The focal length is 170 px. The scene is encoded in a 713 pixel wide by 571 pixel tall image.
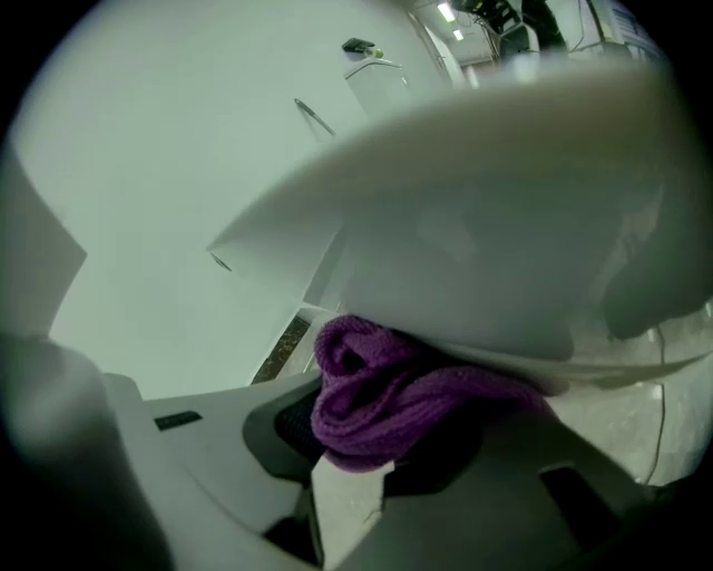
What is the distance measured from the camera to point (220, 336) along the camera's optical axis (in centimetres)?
49.8

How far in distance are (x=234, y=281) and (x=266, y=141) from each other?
1.794ft

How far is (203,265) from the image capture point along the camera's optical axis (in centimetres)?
43.3

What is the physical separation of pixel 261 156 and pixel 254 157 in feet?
0.090

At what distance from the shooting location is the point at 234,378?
1.783ft

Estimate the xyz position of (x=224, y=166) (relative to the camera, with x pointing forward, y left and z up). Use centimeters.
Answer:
(40.7, 44.7, 40.1)

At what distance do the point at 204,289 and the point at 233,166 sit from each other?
16.90 inches

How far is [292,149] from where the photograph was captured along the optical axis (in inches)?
22.04

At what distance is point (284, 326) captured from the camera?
689 mm

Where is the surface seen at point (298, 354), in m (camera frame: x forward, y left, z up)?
(0.695, 0.263, -0.304)

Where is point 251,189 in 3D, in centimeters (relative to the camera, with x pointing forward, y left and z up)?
(49.5, 37.9, 34.6)

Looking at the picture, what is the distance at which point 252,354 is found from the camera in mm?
596

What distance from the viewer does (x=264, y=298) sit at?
0.612m

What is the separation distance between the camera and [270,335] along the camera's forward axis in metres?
0.648

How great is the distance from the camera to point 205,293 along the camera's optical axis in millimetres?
449
